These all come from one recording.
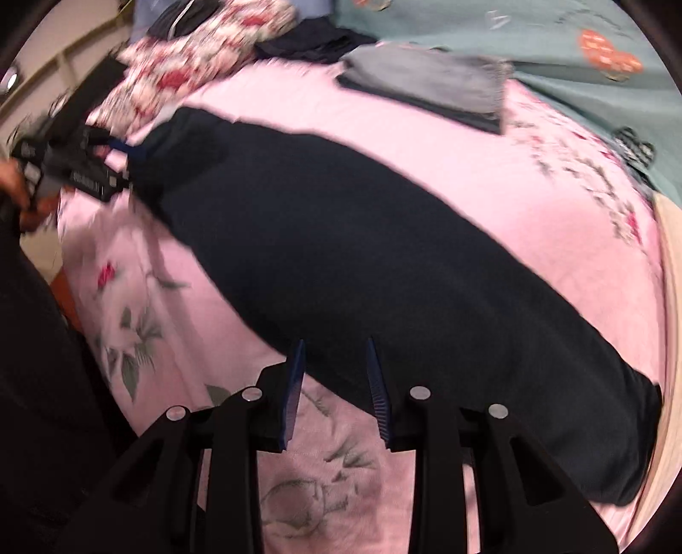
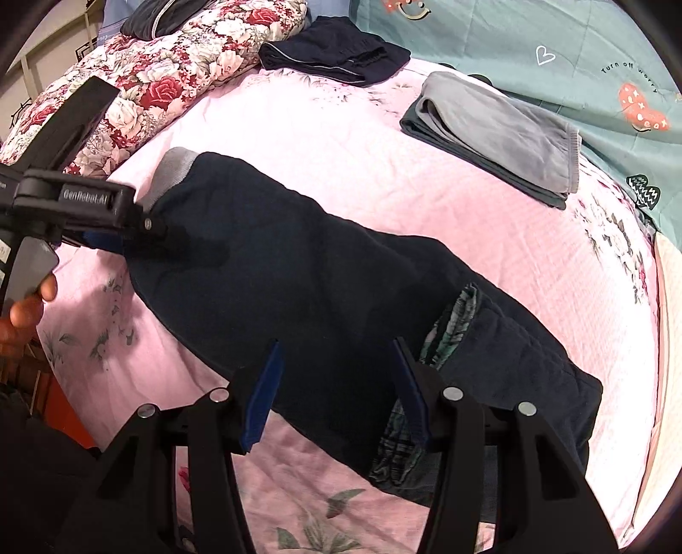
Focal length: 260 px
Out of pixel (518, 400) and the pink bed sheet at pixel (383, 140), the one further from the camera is the pink bed sheet at pixel (383, 140).
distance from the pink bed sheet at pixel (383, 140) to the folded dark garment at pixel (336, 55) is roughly 25 centimeters
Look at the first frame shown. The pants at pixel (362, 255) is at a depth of 16 centimeters.
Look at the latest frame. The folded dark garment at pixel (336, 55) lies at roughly 35 centimeters from the camera.
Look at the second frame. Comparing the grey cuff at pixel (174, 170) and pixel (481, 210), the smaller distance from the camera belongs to the grey cuff at pixel (174, 170).
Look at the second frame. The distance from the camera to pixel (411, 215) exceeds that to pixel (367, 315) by 7 centimeters.
